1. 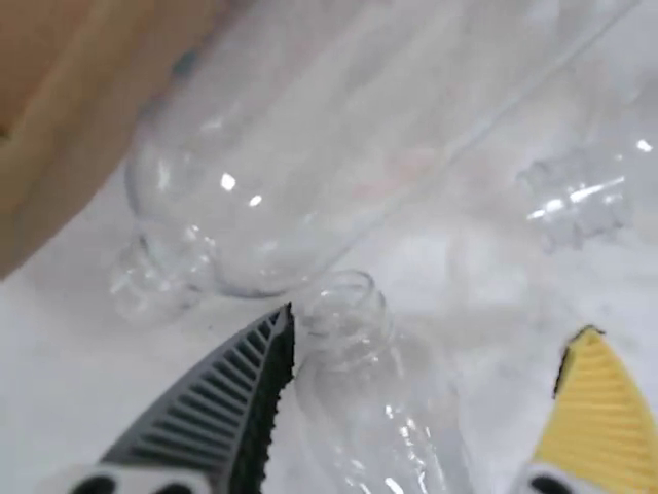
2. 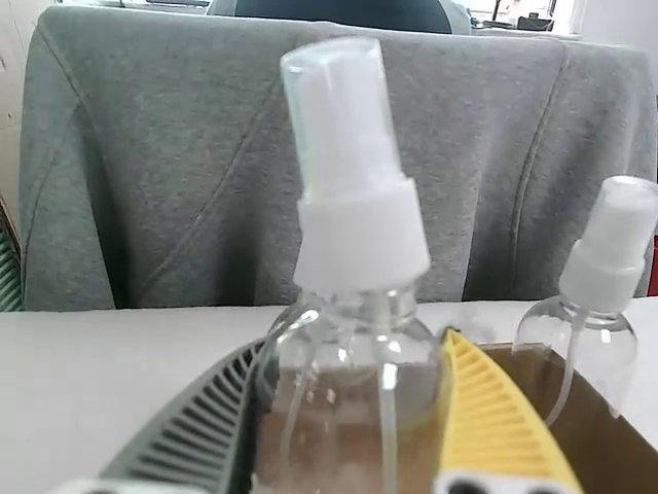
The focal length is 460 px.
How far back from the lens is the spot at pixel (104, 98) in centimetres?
Approximately 35.4 centimeters.
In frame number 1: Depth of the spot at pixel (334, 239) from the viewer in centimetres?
Approximately 11.9 centimeters.
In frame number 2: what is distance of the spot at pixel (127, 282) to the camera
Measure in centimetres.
Approximately 42.4 centimeters.
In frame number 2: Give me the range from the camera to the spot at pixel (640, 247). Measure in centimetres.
Approximately 15.3 centimeters.
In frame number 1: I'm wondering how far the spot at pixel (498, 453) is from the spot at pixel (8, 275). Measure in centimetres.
Approximately 15.6 centimeters.
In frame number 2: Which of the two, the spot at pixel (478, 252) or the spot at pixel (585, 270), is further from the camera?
The spot at pixel (478, 252).
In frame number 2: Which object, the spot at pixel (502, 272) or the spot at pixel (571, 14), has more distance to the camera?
The spot at pixel (571, 14).
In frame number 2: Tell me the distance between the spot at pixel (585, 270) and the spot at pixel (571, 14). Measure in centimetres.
Approximately 248.6 centimeters.
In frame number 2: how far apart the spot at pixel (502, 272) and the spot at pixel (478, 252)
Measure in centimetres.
Approximately 3.6 centimeters.
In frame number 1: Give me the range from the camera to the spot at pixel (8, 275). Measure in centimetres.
Approximately 12.6 centimeters.
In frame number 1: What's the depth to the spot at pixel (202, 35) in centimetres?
Approximately 9.9 centimeters.
